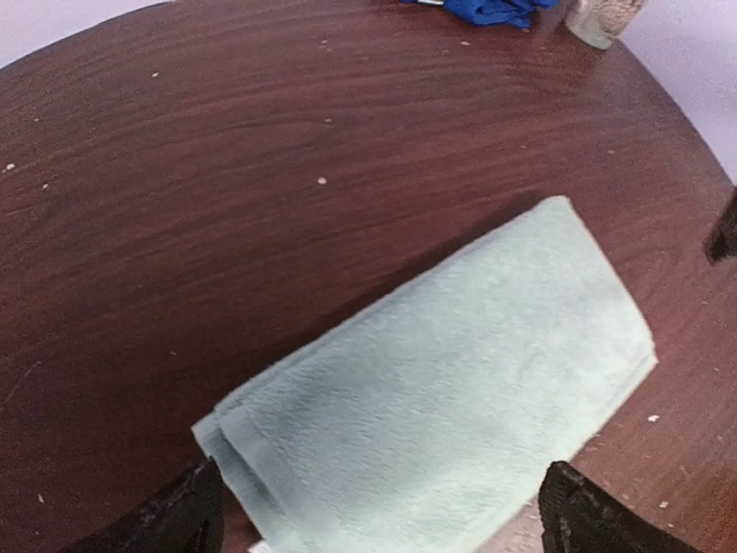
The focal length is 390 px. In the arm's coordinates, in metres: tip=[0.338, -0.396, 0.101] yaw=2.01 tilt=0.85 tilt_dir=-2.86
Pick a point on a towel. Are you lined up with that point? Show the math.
Towel: at (403, 434)
Spot straight below the gripper: (353, 473)
Error right in the picture: about 0.021 m
Error up in the picture: about 0.018 m
Picture right, in the arm's axes = (cos(yaw), sin(yaw)) = (cos(2.01), sin(2.01)) = (-0.425, 0.905)
Picture up, in the arm's axes = (-sin(yaw), cos(yaw)) = (-0.905, -0.425)
Move = error right * picture right + error up * picture up = 0.021 * (-0.425, 0.905) + 0.018 * (-0.905, -0.425) = (-0.025, 0.011) m
New position = tip + move = (0.338, -0.396) + (-0.025, 0.011) = (0.313, -0.385) m
Length of the move = sqrt((-0.025)^2 + 0.011^2) = 0.027 m
Lined up (within 0.02 m)? 0.027 >= 0.02, so no
